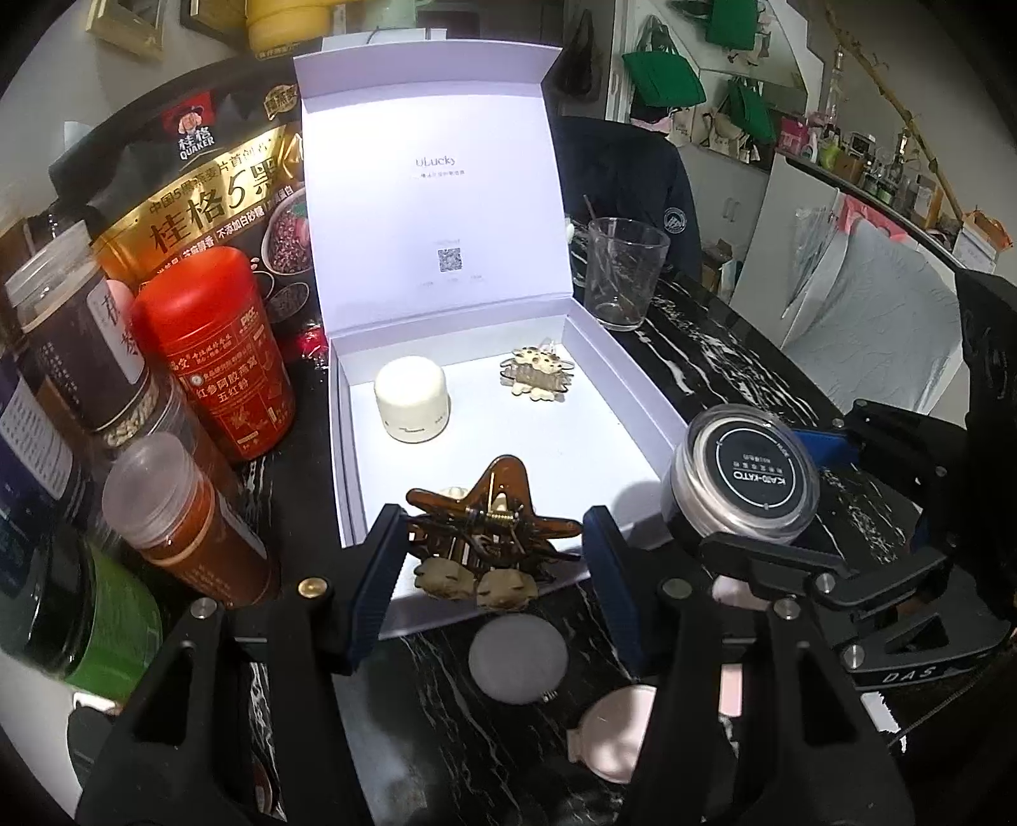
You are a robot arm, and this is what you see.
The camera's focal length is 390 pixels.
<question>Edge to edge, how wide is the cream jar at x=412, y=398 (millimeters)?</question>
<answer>52 millimeters wide.</answer>
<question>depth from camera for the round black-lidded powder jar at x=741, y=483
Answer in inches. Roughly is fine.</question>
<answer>It's roughly 5 inches from the lens.</answer>
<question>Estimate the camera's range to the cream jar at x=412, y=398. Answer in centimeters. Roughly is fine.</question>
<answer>27 centimeters from the camera.</answer>
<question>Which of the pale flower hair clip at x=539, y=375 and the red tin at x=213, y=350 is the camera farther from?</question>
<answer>I think the pale flower hair clip.</answer>
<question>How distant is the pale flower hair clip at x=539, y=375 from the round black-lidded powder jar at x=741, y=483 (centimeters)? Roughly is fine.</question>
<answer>Somewhere around 21 centimeters.</answer>
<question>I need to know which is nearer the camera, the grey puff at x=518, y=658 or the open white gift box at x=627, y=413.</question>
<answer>The nearer one is the grey puff.</answer>
